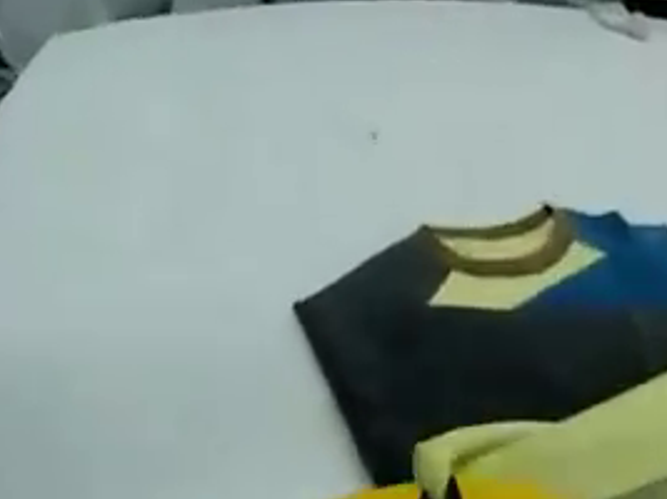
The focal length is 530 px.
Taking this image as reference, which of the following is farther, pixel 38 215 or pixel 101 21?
pixel 101 21

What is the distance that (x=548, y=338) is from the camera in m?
0.324

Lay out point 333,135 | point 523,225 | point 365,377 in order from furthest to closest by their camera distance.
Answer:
point 333,135 > point 523,225 > point 365,377

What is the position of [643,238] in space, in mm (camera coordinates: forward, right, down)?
(407, 269, -10)

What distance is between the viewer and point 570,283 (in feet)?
1.195

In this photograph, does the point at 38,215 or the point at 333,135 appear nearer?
the point at 38,215

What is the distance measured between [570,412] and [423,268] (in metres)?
0.149

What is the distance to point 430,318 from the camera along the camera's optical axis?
338 mm

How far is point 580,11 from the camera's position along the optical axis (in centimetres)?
111.8

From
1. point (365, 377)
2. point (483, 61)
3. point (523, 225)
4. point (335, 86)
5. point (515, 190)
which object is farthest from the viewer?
point (483, 61)

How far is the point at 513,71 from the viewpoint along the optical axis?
71.8 centimetres

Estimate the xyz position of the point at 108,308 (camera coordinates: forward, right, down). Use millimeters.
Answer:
(356, -163, 41)

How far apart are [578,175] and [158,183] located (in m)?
0.412

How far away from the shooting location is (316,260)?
1.290ft

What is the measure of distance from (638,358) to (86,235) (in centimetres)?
43.7

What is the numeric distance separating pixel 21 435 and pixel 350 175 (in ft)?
1.151

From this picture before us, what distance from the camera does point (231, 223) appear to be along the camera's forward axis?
1.411 ft

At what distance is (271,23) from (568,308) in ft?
2.443

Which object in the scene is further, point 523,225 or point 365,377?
point 523,225

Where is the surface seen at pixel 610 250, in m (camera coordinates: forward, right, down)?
(0.394, 0.227, 0.001)

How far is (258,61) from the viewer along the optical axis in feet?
2.362

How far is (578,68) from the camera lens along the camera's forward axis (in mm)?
755

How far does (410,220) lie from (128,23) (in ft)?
2.600
